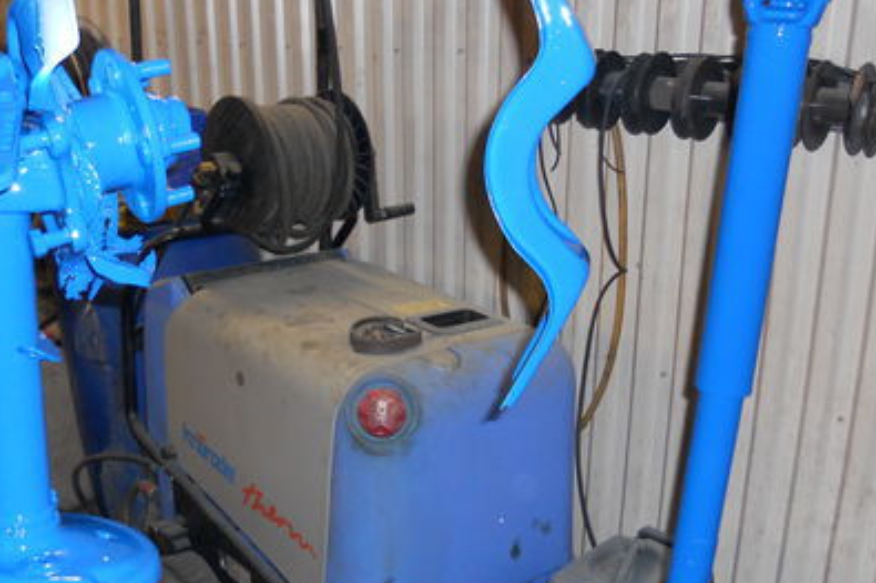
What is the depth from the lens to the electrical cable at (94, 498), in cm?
260.0
